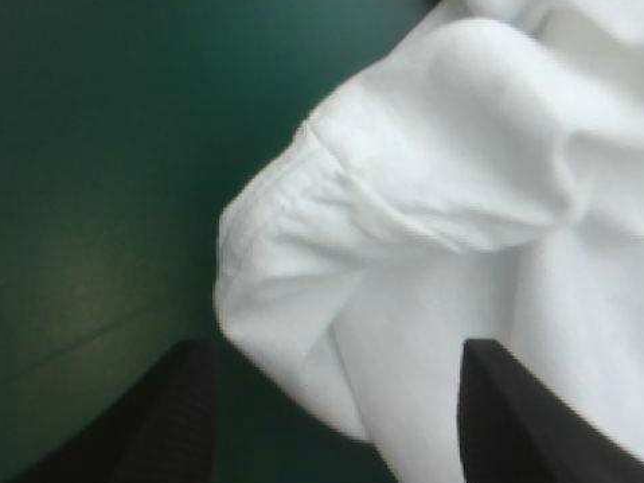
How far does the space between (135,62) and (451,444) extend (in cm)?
12.7

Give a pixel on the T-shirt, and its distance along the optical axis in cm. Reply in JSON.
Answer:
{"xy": [555, 191], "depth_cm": 15.4}

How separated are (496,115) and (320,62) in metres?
0.05

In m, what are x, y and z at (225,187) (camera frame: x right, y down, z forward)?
(-0.025, -0.014, 0.171)

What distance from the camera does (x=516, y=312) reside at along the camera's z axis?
17.3 centimetres

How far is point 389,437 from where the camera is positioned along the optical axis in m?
0.18

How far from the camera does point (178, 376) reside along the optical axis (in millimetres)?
101

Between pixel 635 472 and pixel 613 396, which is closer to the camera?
pixel 635 472

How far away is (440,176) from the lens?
15.1cm

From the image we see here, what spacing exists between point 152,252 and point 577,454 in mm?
121

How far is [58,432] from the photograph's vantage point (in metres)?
0.18

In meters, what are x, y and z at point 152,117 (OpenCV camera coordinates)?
(-0.043, -0.031, 0.168)

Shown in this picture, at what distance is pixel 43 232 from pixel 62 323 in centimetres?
2.5

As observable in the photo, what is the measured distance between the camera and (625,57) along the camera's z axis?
0.519 feet

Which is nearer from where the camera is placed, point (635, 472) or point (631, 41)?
point (635, 472)

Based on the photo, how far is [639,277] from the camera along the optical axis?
0.17 m

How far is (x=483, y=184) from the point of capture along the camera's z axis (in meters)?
0.15
